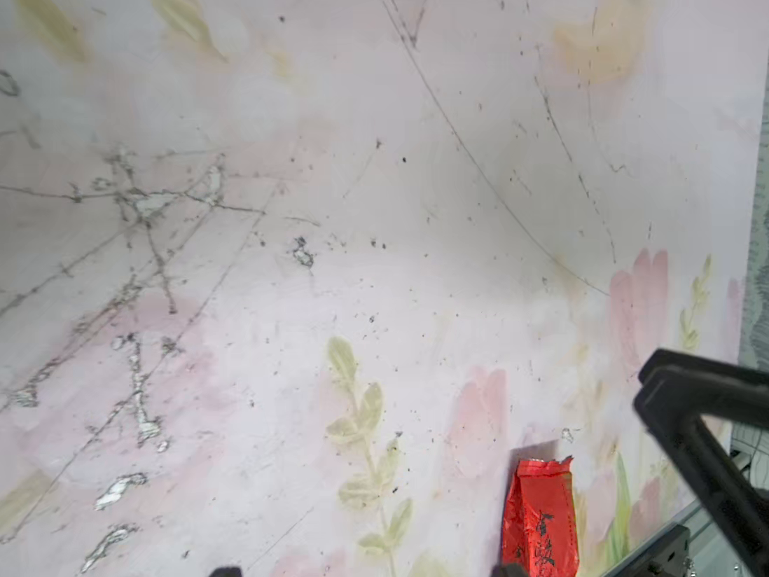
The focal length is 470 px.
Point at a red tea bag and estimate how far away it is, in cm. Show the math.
Location: (541, 517)
Edges: (502, 536), (576, 536)
Size in pixels = 576 - 502 = 74 px
Actual size ≈ 5.1 cm
Distance = focal length · actual size / size in pixels = 470 · 5.1 / 74 = 32.4 cm
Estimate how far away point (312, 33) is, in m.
0.195
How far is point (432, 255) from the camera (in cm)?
24.9
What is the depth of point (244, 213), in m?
0.187
